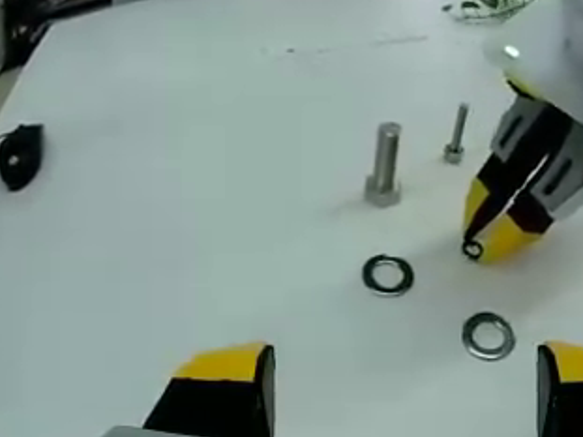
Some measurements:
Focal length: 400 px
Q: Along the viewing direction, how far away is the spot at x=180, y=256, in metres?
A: ~0.293 metres
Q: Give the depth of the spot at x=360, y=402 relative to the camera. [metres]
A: ~0.207 metres
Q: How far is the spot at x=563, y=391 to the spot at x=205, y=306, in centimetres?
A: ~22.5 centimetres
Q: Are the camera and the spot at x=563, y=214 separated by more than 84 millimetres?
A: yes
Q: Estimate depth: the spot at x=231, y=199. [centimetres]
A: ~33.6 centimetres
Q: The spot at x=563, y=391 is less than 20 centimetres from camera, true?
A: yes
